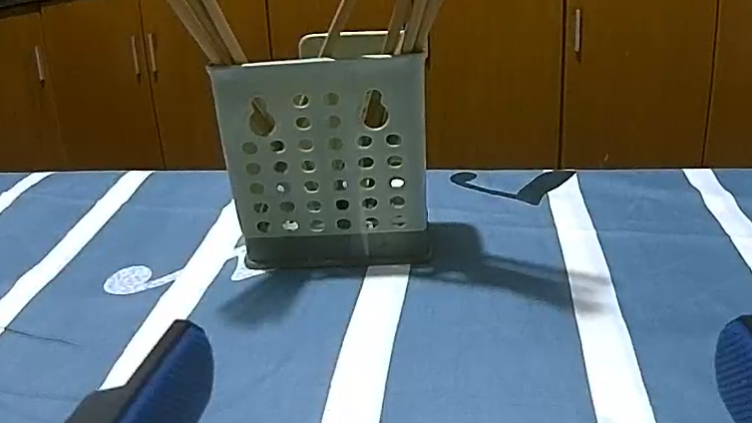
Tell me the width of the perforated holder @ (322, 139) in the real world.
12.8 centimetres.
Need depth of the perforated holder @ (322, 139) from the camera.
37.2 centimetres.
